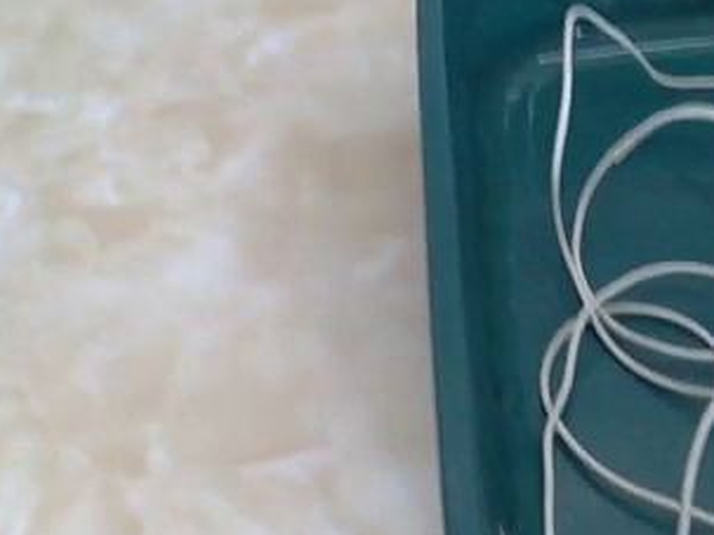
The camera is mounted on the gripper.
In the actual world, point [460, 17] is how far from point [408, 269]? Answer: 65 millimeters
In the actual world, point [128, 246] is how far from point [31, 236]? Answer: 30 millimeters
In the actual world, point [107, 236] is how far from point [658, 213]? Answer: 152 millimeters
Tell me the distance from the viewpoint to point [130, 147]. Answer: 292 millimeters
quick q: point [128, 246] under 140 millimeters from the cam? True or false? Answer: false
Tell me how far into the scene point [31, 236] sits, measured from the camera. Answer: 272 millimeters
